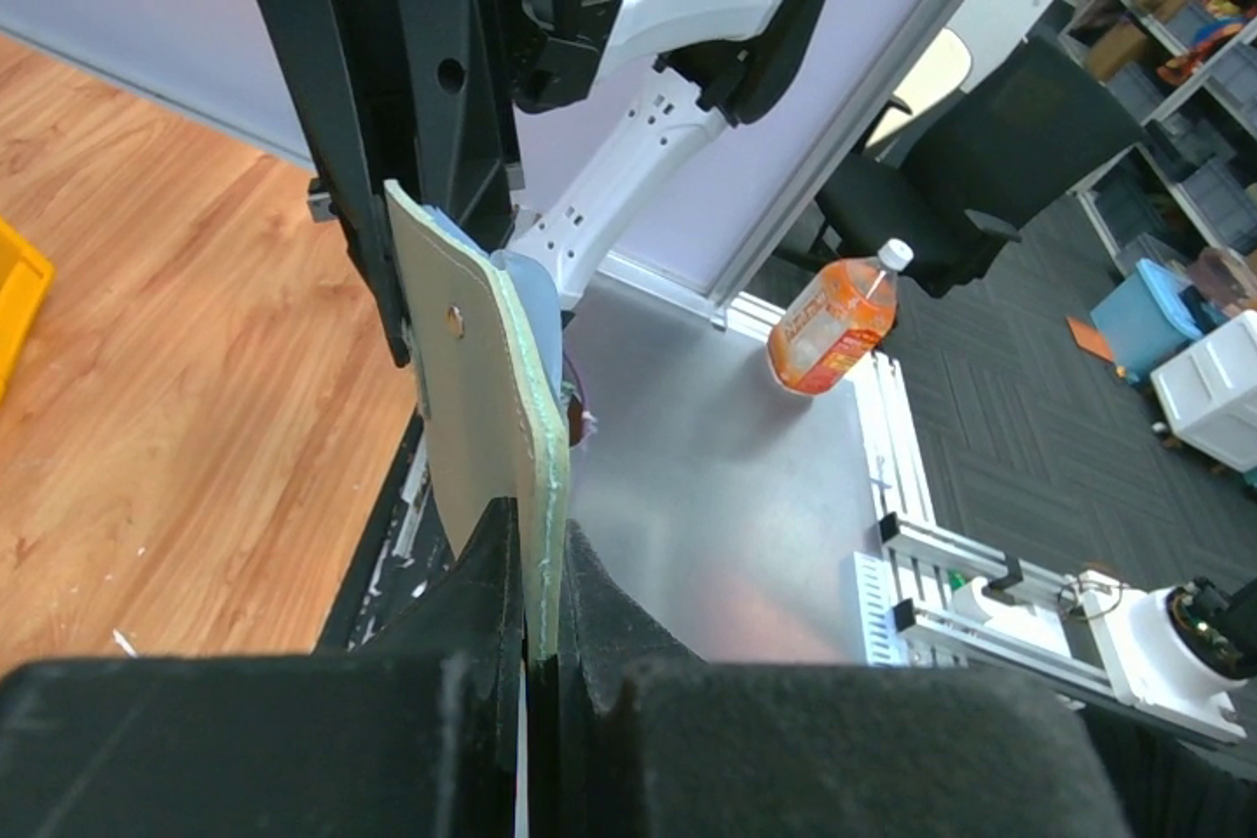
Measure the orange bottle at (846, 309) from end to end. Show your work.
Real span: about 20.1 cm
Endpoints: (778, 378), (908, 248)
Apparent span = sqrt((908 - 778)^2 + (378 - 248)^2) = 184 px
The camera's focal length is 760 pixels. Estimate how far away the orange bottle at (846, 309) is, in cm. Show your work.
Distance = focal length * real span / apparent span = 760 * 20.1 / 184 = 83.0 cm
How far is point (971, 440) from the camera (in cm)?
250.1
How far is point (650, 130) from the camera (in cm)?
55.2
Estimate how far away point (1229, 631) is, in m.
0.742
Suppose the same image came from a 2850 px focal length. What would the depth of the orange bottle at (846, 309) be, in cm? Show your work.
Distance = focal length * real span / apparent span = 2850 * 20.1 / 184 = 311.3 cm
